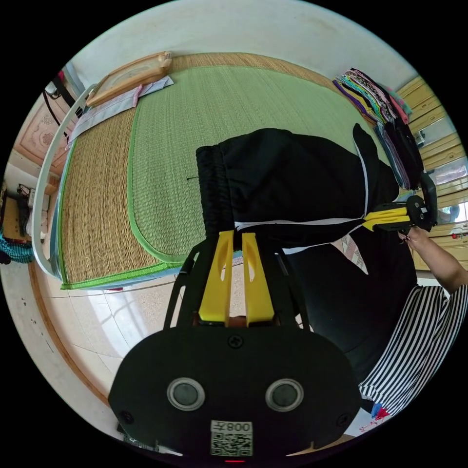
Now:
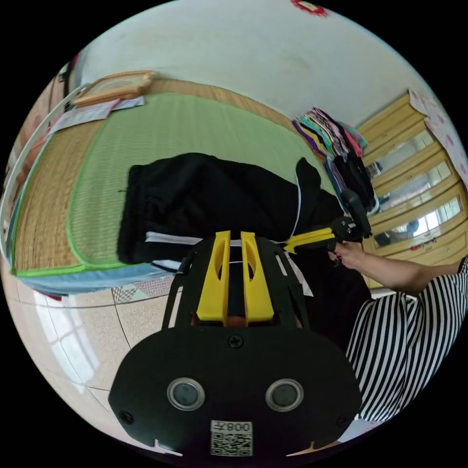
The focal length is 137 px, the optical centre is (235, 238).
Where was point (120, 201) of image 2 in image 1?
[193, 190]
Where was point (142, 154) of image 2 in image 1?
[199, 135]
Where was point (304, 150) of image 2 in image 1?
[355, 114]
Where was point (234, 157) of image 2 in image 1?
[296, 128]
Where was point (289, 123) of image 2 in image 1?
[330, 83]
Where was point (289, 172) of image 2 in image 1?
[349, 141]
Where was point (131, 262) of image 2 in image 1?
hidden
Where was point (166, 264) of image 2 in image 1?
hidden
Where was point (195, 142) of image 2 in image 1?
[253, 115]
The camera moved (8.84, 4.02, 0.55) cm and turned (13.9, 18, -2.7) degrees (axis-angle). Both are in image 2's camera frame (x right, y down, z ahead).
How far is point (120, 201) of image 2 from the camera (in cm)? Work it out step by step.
Same point in image 1: (193, 190)
Lens distortion: too large to triangulate
Depth ≈ 23.1 cm
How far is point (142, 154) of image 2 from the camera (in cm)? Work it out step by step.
Same point in image 1: (199, 135)
Lens distortion: too large to triangulate
Depth ≈ 28.1 cm
